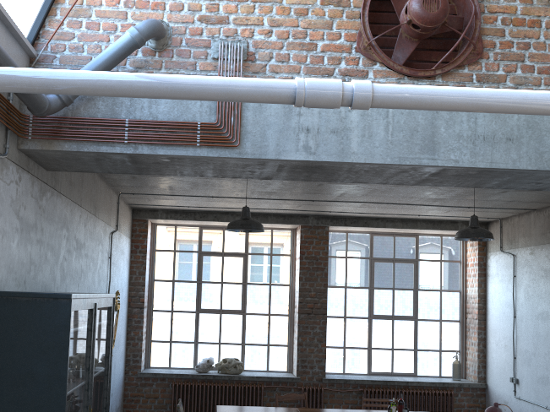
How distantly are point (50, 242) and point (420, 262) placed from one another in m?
9.64

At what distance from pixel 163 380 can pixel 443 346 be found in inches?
222

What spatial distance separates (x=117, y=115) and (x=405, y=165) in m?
2.37

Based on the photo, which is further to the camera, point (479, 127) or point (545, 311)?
point (545, 311)

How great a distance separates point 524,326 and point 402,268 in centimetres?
310

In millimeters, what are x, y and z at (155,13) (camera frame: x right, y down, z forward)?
(-989, -1593, 6200)

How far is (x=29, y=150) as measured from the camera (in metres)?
5.95

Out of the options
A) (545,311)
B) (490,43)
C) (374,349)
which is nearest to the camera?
(490,43)

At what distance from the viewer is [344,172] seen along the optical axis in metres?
6.59

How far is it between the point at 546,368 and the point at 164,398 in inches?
263

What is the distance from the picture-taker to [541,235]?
12239mm

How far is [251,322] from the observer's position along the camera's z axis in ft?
48.9

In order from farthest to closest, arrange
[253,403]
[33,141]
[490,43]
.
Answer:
[253,403], [490,43], [33,141]

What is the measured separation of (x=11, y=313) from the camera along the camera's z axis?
521 centimetres

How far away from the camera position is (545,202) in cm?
1159

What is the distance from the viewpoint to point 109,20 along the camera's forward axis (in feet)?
20.2

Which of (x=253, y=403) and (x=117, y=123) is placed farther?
(x=253, y=403)

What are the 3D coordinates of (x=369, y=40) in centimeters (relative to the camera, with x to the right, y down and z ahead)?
(78, -137, 627)

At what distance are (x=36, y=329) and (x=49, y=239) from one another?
81.5 inches

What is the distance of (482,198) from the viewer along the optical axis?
37.5 ft

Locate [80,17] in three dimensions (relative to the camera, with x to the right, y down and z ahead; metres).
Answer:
(-1.61, -1.56, 6.15)

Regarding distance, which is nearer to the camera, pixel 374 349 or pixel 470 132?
pixel 470 132

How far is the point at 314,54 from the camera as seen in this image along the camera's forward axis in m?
6.27
